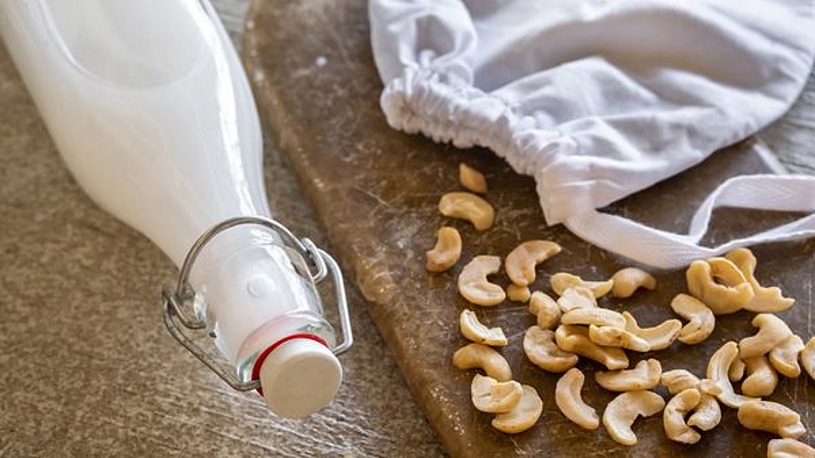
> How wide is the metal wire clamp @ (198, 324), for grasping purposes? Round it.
I'd put it at 0.05 m.
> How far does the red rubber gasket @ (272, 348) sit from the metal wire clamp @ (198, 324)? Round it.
Around 0.05 m, point to point.
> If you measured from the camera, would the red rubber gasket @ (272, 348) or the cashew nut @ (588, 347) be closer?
I'd say the red rubber gasket.
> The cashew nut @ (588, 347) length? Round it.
Around 0.03 m long.
